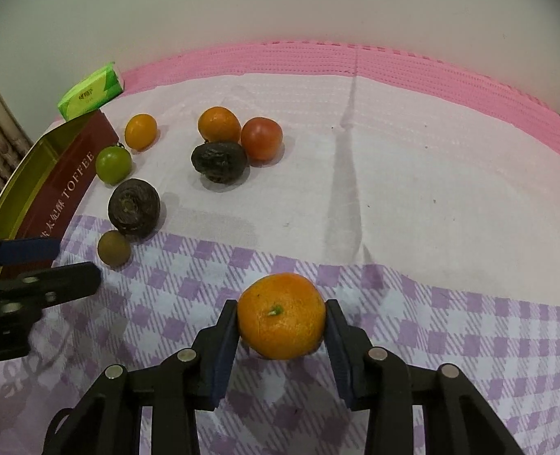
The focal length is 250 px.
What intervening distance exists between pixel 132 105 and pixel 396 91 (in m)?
0.364

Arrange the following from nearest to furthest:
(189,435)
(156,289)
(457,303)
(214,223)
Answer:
(189,435), (457,303), (156,289), (214,223)

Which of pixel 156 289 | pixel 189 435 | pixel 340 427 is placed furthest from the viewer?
pixel 156 289

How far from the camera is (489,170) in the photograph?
0.163m

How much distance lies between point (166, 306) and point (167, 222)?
62 millimetres

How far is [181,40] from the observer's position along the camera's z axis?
0.373 meters

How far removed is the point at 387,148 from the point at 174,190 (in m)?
0.171

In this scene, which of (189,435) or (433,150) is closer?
(189,435)

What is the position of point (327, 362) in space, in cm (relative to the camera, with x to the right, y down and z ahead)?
(2.3, 6.5, 10.9)

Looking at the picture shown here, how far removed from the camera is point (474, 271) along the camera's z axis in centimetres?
12.1

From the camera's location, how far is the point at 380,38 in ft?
1.001

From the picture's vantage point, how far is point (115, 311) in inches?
5.22

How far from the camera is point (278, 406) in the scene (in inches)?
3.89

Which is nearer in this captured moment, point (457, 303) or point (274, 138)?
point (457, 303)

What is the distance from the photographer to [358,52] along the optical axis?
306 mm

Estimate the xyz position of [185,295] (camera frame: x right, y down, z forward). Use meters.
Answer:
(-0.055, 0.039, 0.136)

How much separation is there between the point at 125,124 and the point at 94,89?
182mm

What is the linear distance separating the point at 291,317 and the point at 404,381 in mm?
49

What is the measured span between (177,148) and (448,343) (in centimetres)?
25.5

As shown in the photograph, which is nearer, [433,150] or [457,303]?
[457,303]

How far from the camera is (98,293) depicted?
0.141m

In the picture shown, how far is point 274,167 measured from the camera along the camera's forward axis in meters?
0.183

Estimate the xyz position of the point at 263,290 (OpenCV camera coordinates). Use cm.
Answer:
(-0.7, 2.6, 10.2)
